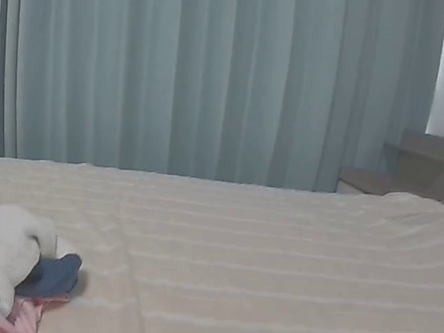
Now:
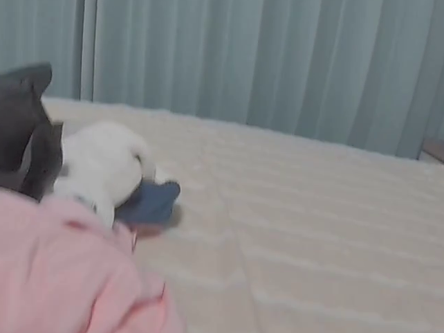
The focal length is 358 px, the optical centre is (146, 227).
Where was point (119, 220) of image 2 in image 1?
[21, 297]
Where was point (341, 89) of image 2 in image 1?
[257, 129]
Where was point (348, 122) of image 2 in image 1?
[265, 159]
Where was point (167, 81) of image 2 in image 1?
[89, 130]
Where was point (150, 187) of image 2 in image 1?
[50, 264]
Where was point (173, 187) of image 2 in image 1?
[73, 259]
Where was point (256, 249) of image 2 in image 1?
[156, 311]
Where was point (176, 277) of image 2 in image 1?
out of view
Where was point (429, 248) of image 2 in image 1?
[332, 287]
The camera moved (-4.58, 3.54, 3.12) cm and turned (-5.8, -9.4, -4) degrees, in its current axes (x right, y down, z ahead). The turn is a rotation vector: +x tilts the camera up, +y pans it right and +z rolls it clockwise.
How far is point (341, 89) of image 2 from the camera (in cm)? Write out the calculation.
In image 1: (257, 129)
Lens distortion: too large to triangulate
Depth by eye ≈ 113.8 cm
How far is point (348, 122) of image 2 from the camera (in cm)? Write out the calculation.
In image 1: (265, 159)
Lens distortion: too large to triangulate
Depth by eye ≈ 118.9 cm
